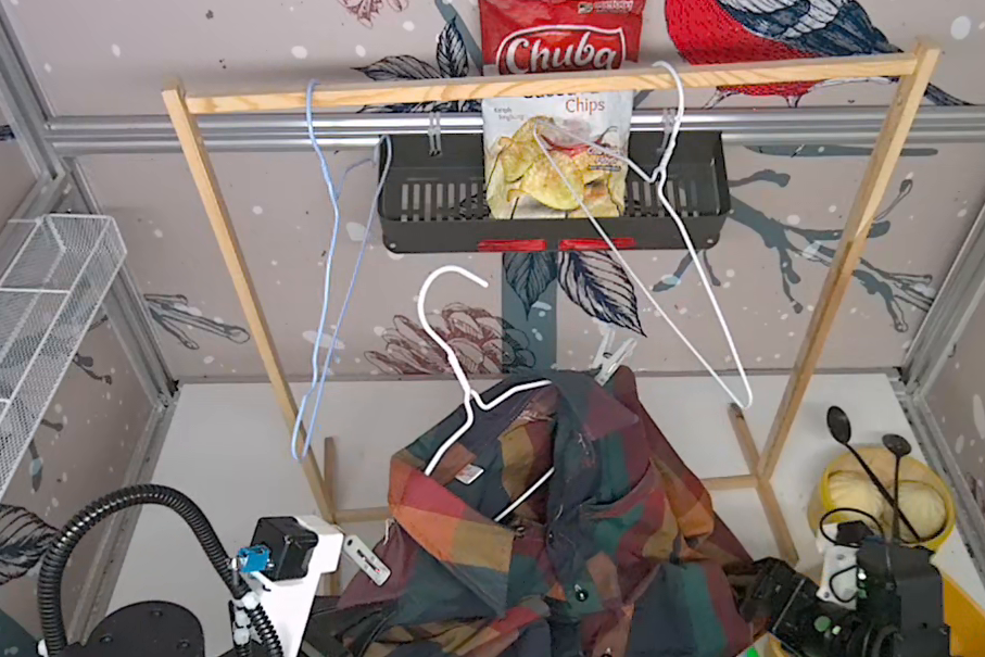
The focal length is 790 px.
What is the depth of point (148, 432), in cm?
124.0
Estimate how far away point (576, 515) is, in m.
0.732
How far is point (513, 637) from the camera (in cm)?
68.6
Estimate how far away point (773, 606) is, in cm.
76.8
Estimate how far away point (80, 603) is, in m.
1.047
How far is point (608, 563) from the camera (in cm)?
73.7
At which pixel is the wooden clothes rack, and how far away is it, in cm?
(311, 462), 96.3 cm
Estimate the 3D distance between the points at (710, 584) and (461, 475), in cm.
28.9
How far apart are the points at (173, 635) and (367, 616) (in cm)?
16.3
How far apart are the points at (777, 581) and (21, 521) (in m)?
0.851
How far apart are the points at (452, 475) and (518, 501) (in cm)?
7.1
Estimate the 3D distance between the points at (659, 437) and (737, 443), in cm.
37.8
